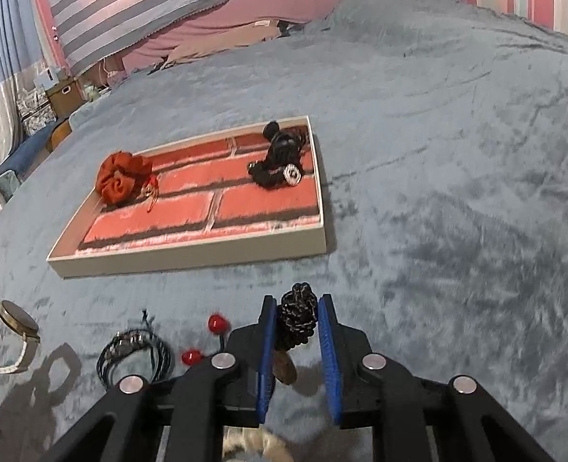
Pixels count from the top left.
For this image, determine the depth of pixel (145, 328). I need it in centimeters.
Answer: About 23.1 centimeters.
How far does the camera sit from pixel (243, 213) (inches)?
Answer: About 12.7 inches.
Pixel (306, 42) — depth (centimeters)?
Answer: About 104.8 centimeters.
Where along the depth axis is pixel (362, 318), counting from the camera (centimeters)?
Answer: About 20.5 centimeters.
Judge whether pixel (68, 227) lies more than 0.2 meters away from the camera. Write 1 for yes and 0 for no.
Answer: 1
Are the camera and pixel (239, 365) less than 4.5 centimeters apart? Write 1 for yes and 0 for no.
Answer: 0
